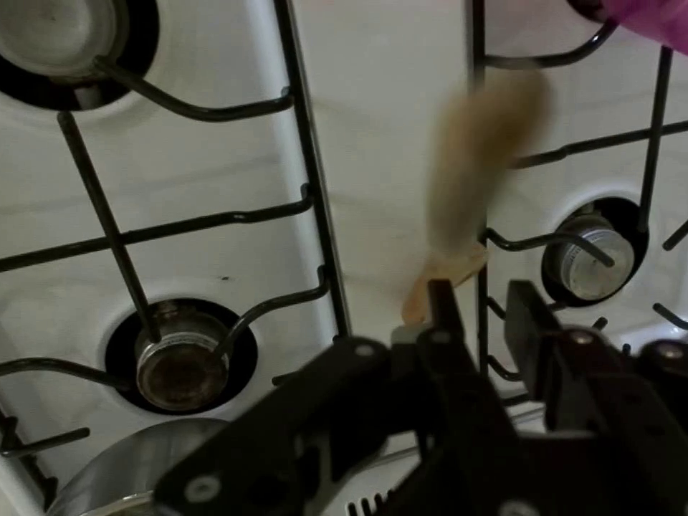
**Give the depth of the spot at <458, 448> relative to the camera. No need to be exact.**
About 8 cm

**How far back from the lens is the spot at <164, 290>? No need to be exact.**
About 35 cm

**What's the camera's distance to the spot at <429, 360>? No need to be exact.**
About 12 cm

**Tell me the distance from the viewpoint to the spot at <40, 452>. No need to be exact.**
About 37 cm

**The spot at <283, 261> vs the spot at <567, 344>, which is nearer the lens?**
The spot at <567, 344>

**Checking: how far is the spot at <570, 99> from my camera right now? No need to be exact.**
About 33 cm

